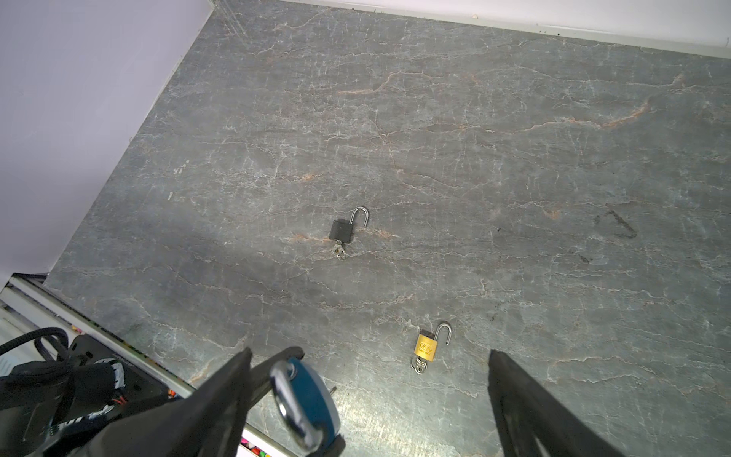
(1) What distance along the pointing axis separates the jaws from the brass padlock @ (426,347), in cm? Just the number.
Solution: 16.4
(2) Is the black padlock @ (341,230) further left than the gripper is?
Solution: Yes.
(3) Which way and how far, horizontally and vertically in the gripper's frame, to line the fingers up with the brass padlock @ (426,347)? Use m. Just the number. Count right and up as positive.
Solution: 0.077, -0.200
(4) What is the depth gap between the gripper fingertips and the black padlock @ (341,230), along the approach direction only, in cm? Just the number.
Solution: 28.5
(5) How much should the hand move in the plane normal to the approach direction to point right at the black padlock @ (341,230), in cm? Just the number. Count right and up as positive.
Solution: -4.0, -10.4
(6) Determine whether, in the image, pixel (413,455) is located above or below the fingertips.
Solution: Below.
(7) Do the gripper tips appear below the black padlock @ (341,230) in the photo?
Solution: Yes.
